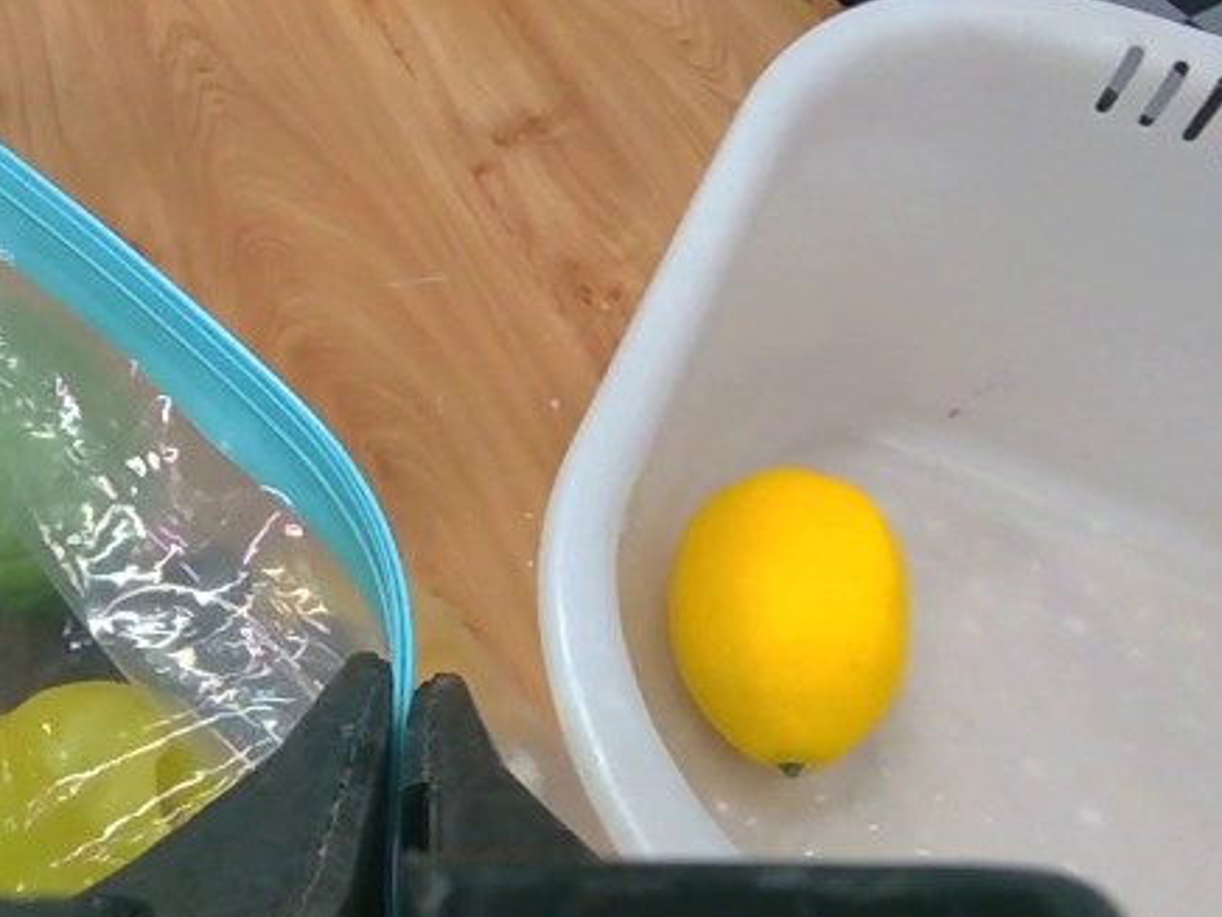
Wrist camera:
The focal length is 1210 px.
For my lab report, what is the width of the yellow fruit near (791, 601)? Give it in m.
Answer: In reality, the yellow fruit near (791, 601) is 0.062 metres wide.
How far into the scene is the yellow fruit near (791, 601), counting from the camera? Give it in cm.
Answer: The yellow fruit near (791, 601) has a depth from the camera of 31.3 centimetres.
